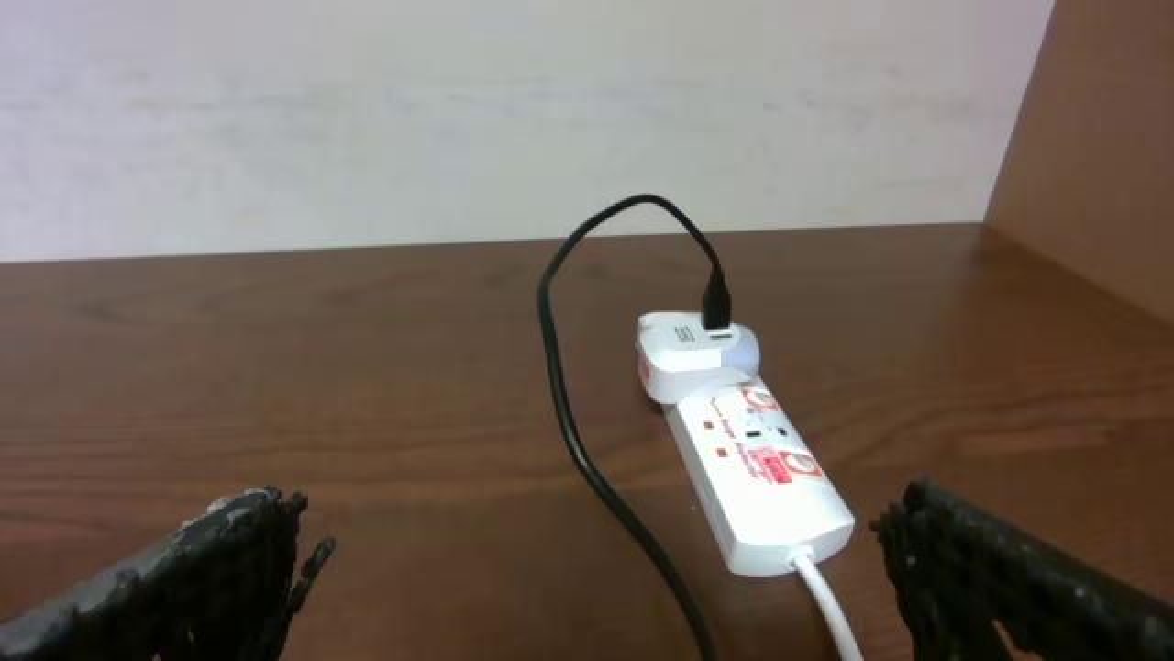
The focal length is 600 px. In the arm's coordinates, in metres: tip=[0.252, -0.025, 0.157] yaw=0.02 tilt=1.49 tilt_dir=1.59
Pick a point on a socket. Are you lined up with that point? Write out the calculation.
Socket: pixel (756, 467)
Spot straight below the gripper: below the image
Gap right in the image ≈ 0.084 m
Gap up in the image ≈ 0.161 m
Image right, in the arm's axes = (cos(yaw), sin(yaw)) = (cos(0.02), sin(0.02)) = (1.000, 0.020)
Image up, in the arm's axes = (-sin(yaw), cos(yaw)) = (-0.020, 1.000)
Move = gap right · image right + gap up · image up = 0.084 · (1.000, 0.020) + 0.161 · (-0.020, 1.000) = (0.081, 0.163) m
Target = tip + move = (0.252, -0.025) + (0.081, 0.163) = (0.333, 0.138) m
Length of the move = √(0.081² + 0.163²) = 0.182 m
Lined up (within 0.02 m)? 0.182 ≥ 0.02, so no
